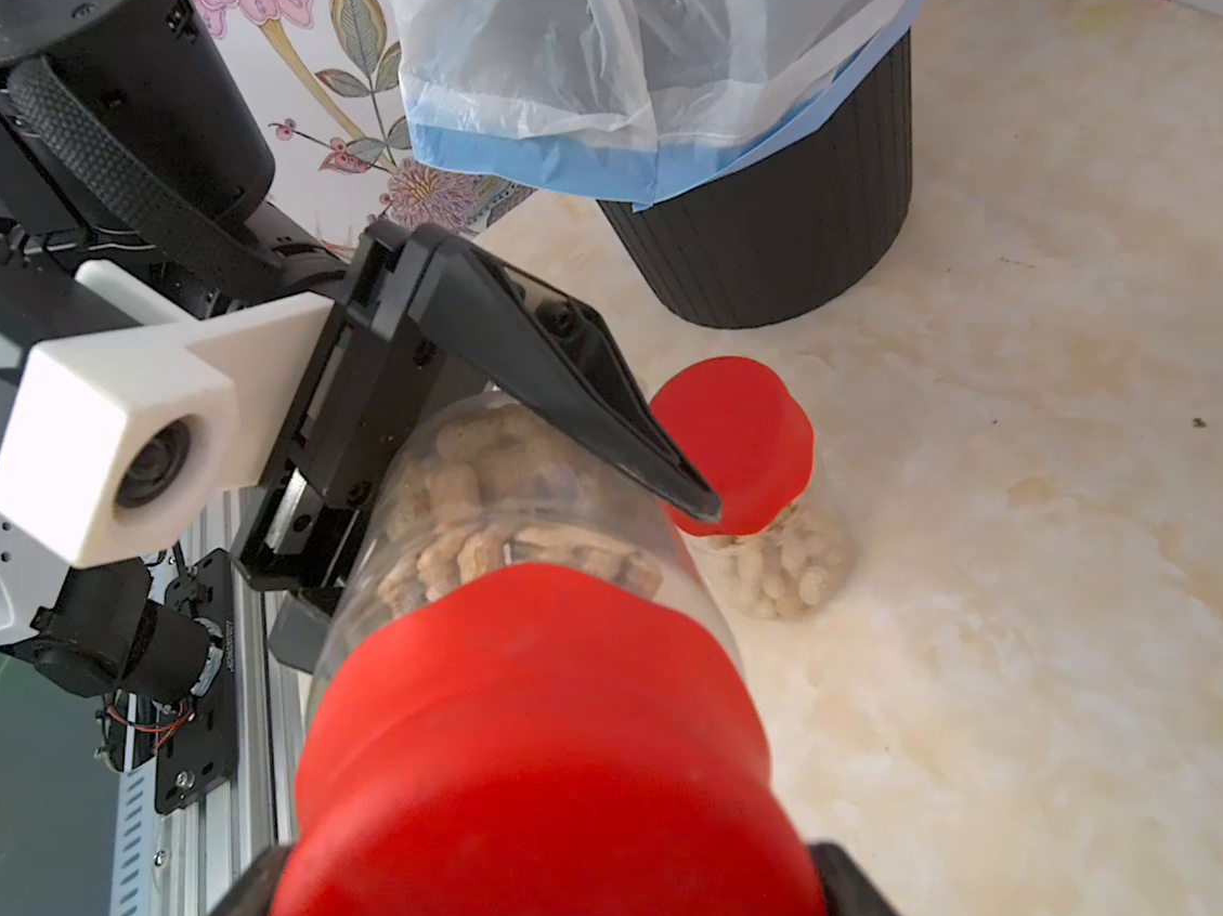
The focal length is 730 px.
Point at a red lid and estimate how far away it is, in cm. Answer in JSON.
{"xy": [731, 411], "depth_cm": 30.2}
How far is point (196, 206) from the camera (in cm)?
19.1
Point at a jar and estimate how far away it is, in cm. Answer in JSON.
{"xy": [796, 551], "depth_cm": 35.9}
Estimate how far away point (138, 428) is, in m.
0.109
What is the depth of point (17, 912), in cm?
55.9
